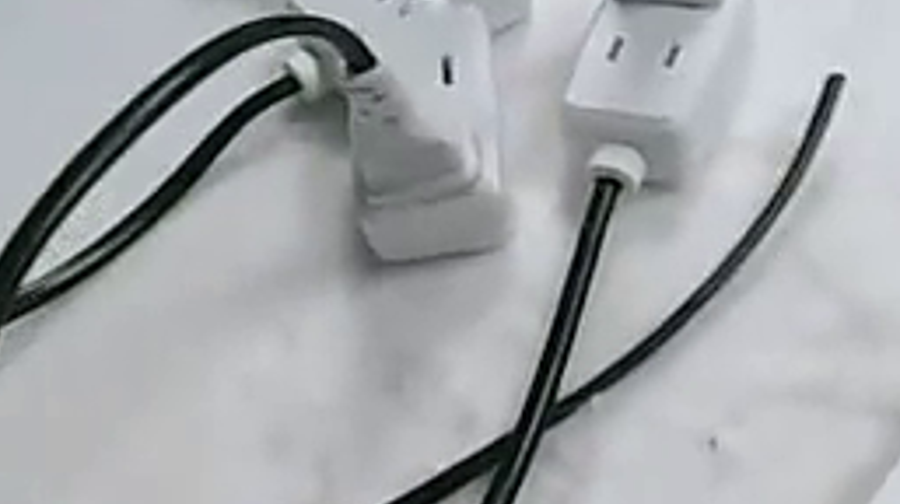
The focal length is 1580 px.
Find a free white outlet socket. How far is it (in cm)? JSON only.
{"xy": [663, 68], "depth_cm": 31.9}
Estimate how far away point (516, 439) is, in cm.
28.5
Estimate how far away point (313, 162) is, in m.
0.354
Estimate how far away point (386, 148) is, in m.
0.312
